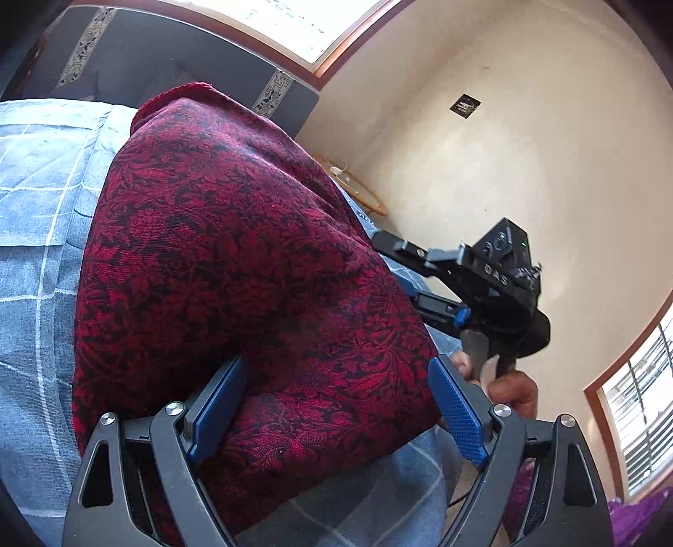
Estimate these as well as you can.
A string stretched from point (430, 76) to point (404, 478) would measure 234 centimeters.
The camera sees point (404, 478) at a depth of 16 centimeters.
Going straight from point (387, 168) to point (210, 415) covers 193 centimeters.
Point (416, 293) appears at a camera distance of 24 centimeters.
